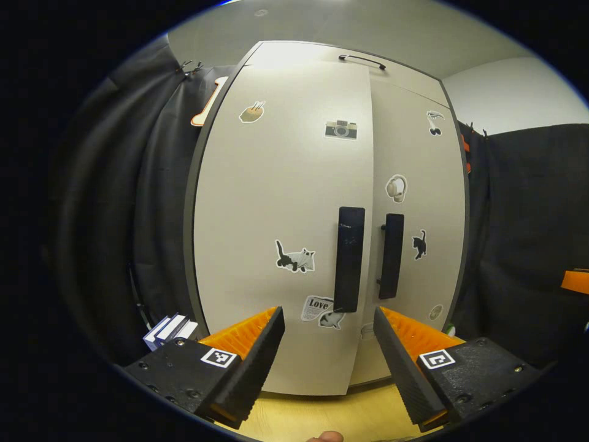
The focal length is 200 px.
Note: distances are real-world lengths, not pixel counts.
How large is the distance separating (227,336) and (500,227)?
1.010m

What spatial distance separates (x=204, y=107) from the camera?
678 mm

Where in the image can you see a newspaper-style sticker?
[316,305]

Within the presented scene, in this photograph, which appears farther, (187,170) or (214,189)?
(187,170)

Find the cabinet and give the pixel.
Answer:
(320, 215)

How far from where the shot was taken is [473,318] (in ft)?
1.622

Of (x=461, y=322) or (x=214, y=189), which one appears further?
(x=461, y=322)

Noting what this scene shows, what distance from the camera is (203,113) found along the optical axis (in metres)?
0.668

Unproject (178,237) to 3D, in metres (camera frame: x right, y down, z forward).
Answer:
(-0.458, 0.067, 0.671)

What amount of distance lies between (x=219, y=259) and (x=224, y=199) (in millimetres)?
82

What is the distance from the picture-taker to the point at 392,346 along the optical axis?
0.263 feet

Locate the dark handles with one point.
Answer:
(350, 258)

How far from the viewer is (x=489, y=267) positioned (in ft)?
1.623

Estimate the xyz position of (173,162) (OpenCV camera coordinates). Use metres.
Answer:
(-0.508, -0.262, 0.658)

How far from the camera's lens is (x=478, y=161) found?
636mm

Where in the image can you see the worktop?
(320,414)

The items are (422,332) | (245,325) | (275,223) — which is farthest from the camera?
(275,223)

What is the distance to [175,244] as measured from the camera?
666 millimetres

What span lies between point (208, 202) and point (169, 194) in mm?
589

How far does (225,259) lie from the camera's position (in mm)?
226

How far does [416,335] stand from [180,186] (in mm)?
826
